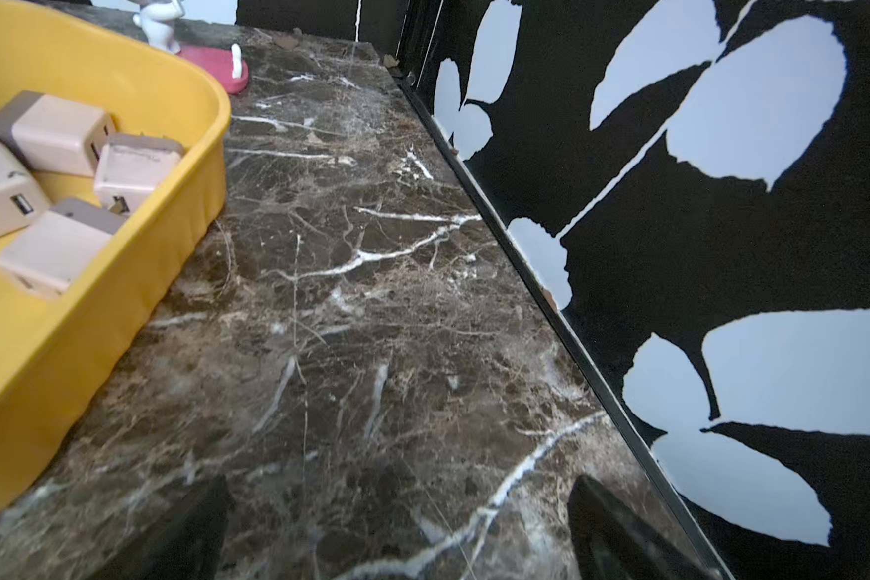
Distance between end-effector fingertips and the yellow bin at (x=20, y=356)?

0.119 metres

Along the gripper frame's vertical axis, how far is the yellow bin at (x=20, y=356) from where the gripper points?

0.028 metres up

